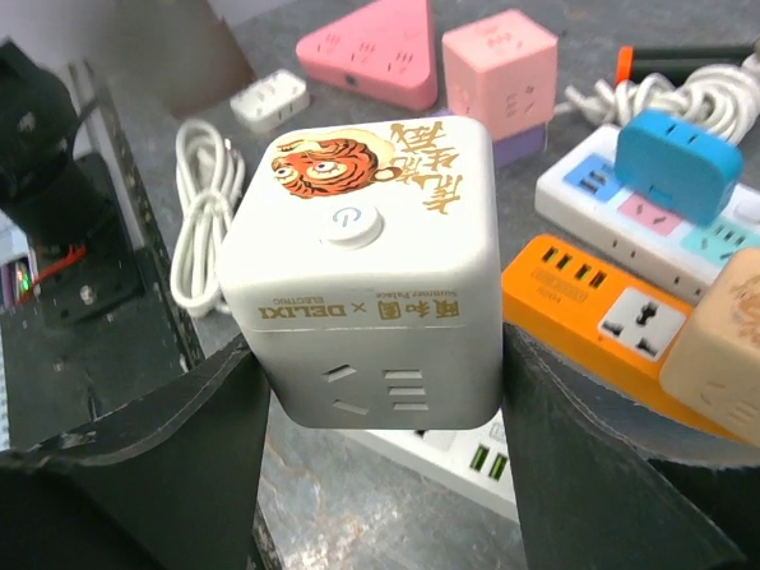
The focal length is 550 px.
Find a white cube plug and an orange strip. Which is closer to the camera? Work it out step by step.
White cube plug: pixel (362, 270), depth ≈ 10.1 cm
Orange strip: pixel (606, 310), depth ≈ 29.7 cm
Depths: 10.1 < 29.7
Answer: white cube plug
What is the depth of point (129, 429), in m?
0.080
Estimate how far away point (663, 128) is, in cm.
29.5
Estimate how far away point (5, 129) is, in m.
0.339
